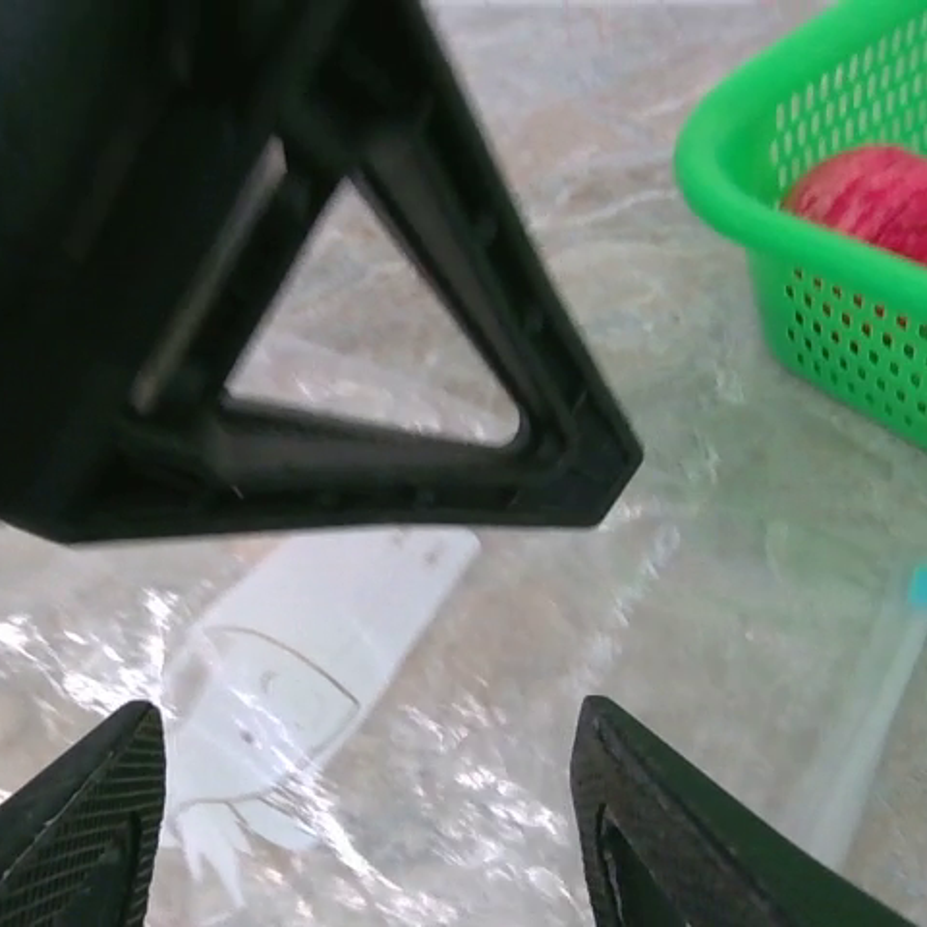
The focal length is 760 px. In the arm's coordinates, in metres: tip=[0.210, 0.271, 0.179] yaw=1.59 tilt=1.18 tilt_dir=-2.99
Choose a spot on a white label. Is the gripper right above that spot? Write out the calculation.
White label: at (344, 589)
Going straight down, the gripper lands: below the image
Gap right in the image ≈ -0.062 m
Gap up in the image ≈ 0.127 m
Image right, in the arm's axes = (cos(yaw), sin(yaw)) = (cos(1.59), sin(1.59)) = (-0.019, 1.000)
Image up, in the arm's axes = (-sin(yaw), cos(yaw)) = (-1.000, -0.019)
Move = gap right × image right + gap up × image up = -0.062 × (-0.019, 1.000) + 0.127 × (-1.000, -0.019) = (-0.126, -0.064) m
Goal = tip + move = (0.210, 0.271) + (-0.126, -0.064) = (0.084, 0.207) m
Distance to move = √((-0.126)² + (-0.064)²) = 0.141 m
Lined up (within 0.02 m)? 0.141 ≥ 0.02, so no
